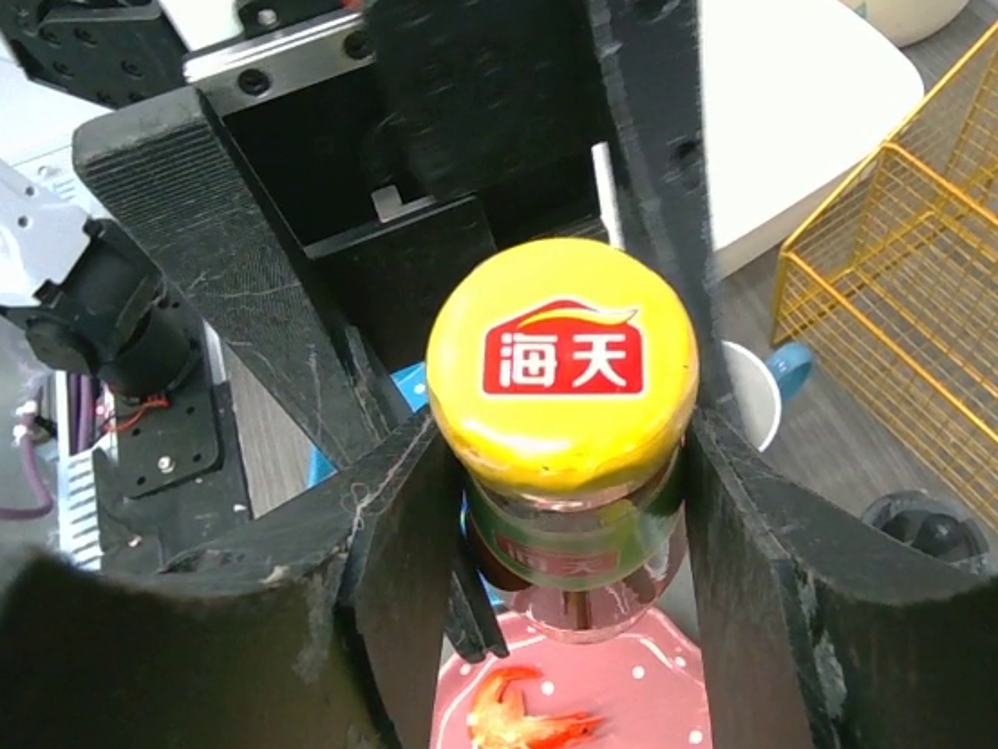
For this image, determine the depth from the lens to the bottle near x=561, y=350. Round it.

9 centimetres.

